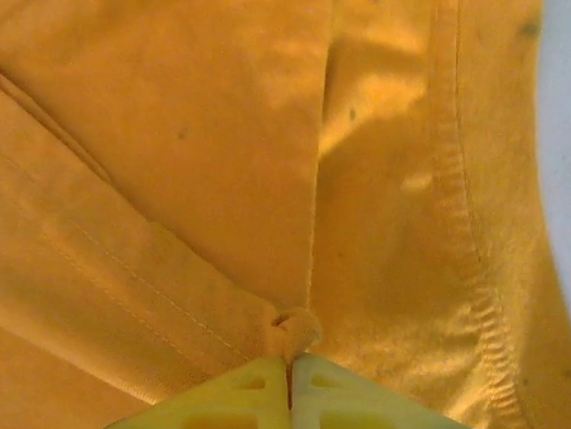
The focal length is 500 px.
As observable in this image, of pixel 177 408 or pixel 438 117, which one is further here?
pixel 438 117

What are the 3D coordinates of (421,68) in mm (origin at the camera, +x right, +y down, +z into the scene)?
(39, -41, 139)

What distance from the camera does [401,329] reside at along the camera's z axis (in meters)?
0.14

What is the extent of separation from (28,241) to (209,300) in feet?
0.20

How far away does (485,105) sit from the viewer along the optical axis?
0.14m

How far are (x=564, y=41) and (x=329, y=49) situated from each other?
6.4 cm

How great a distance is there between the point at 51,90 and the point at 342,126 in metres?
0.09

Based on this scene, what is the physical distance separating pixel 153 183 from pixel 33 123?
0.04 m

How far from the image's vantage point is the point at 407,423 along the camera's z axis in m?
0.07

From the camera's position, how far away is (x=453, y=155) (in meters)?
0.14

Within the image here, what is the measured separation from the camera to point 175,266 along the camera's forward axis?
142mm

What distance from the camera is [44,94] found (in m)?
0.16

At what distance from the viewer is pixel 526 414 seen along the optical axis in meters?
0.13

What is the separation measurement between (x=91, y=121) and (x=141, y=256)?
0.05 meters

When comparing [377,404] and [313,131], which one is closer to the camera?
[377,404]

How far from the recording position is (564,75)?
134 mm

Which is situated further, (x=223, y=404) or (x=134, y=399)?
(x=134, y=399)

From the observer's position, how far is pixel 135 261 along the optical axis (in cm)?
14.4

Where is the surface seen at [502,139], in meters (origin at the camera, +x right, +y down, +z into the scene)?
(0.060, -0.021, 0.137)

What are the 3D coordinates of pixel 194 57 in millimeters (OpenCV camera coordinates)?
(-28, -48, 150)

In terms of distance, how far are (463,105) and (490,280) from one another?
4.9 centimetres
